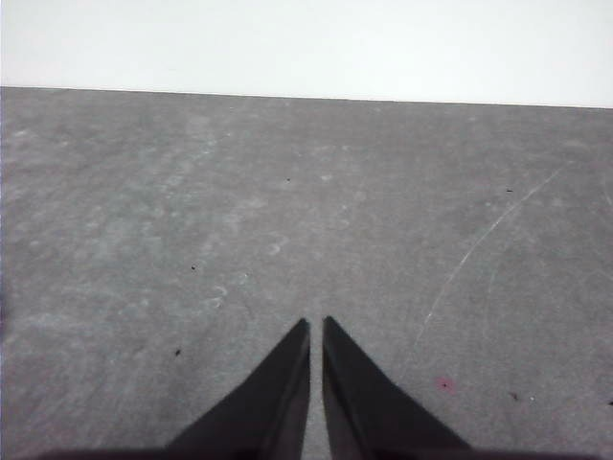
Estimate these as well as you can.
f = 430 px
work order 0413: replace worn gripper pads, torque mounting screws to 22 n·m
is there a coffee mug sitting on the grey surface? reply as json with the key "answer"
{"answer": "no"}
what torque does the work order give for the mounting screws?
22 n·m
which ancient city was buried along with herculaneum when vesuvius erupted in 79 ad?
pompeii
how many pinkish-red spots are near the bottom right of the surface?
one
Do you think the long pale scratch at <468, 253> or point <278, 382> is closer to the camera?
point <278, 382>
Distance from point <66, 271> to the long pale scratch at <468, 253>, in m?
0.313
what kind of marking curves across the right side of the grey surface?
a thin pale scratch
